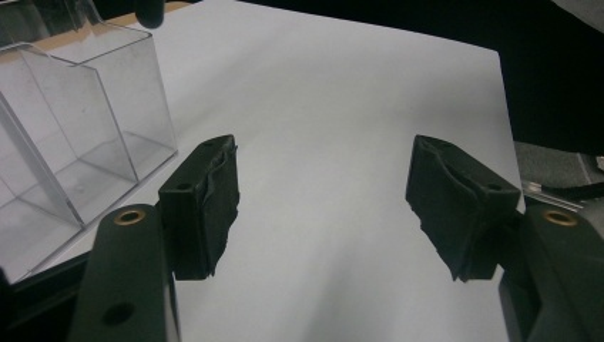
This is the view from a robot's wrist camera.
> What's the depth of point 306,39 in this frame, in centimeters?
45.4 cm
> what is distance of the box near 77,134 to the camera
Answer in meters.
0.154 m
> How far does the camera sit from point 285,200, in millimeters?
207 mm
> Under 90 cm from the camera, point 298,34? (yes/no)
yes
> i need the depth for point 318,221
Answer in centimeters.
19.5 cm
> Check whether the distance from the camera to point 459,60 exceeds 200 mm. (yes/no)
yes
